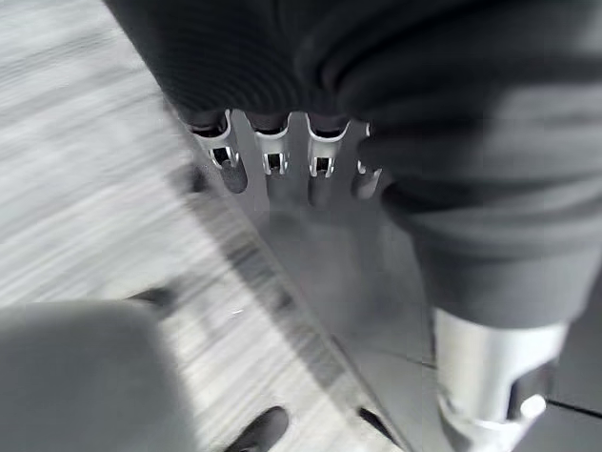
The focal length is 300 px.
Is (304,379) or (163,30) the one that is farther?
(304,379)

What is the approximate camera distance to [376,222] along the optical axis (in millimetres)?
252

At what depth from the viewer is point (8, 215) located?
50.0 centimetres

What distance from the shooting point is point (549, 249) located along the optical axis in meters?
0.06

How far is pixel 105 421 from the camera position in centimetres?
18.4

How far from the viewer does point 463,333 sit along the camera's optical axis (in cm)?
8.0

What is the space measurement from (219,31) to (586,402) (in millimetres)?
289

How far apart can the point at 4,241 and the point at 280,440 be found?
0.62 meters

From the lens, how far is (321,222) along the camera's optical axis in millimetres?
295

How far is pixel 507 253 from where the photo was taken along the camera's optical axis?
0.06 metres

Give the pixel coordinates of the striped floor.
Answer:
[82,188]

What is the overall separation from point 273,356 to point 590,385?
0.53 m

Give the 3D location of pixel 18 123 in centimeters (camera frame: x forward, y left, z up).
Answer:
(53.6, 49.6, 18.0)

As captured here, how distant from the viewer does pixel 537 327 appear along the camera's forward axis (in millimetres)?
69

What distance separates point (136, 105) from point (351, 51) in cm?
68.3

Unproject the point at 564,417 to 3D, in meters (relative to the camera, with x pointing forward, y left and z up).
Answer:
(0.206, -0.196, -0.142)

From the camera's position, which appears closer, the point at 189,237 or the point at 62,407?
the point at 62,407

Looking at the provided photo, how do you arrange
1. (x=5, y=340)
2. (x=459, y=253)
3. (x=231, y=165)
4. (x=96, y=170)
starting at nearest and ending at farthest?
(x=459, y=253) < (x=231, y=165) < (x=5, y=340) < (x=96, y=170)
